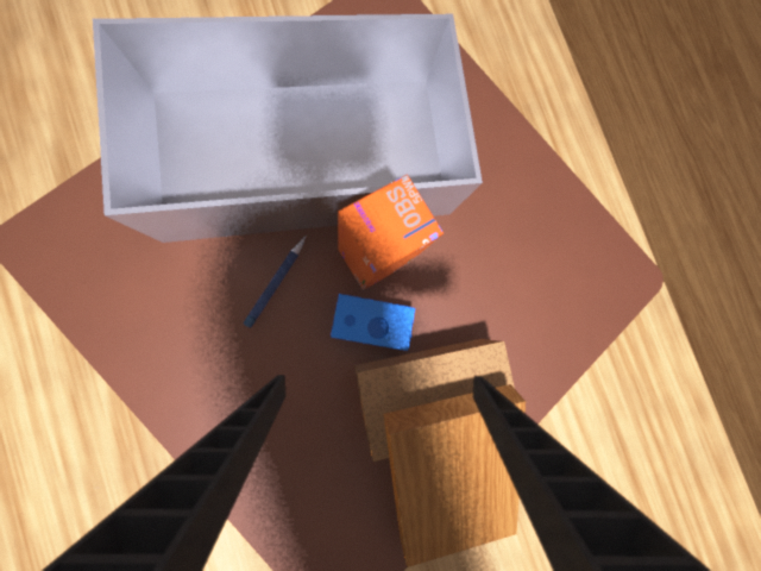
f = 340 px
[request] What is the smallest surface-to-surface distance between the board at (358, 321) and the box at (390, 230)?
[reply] Roughly 0.008 m
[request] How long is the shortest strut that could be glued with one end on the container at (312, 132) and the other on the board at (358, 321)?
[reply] Roughly 0.061 m
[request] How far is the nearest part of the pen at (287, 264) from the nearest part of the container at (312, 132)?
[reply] Roughly 0.007 m
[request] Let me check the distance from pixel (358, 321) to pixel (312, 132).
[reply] Roughly 0.171 m
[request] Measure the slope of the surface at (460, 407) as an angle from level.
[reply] Roughly 62°
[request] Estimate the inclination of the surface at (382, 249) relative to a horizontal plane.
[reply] Roughly 0°
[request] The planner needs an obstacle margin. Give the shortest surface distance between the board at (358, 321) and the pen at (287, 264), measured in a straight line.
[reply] Roughly 0.046 m
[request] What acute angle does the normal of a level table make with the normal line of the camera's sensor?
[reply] Roughly 10°
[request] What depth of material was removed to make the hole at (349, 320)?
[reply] Roughly 0.005 m
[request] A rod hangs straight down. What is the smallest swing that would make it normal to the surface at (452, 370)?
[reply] Roughly 0°
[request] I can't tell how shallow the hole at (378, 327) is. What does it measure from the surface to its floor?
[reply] Roughly 0.010 m
